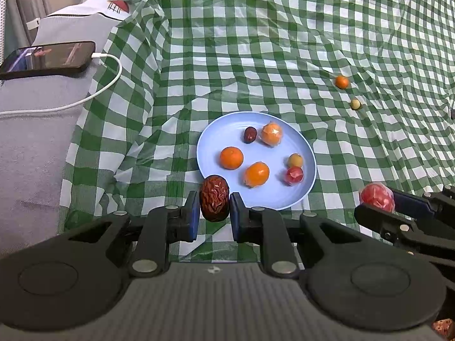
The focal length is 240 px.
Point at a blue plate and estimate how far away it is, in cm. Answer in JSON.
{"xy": [225, 132], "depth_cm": 42.0}
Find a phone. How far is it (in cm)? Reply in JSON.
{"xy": [66, 59], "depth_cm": 27.3}
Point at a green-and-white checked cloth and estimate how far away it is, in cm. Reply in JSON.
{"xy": [242, 18], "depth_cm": 59.9}
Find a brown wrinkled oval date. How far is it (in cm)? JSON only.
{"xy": [214, 191], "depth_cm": 14.1}
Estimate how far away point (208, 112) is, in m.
0.460
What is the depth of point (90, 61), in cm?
28.8
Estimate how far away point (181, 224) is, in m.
0.096
